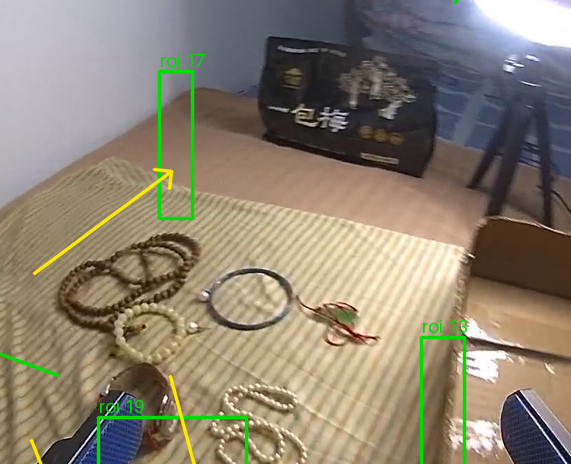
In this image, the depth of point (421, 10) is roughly 39.9 inches.
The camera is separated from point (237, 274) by 14.5 inches.
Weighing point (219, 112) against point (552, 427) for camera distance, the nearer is point (552, 427).
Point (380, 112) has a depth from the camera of 19.5 inches.
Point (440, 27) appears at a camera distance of 40.0 inches.
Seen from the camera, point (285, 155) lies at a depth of 21.9 inches.
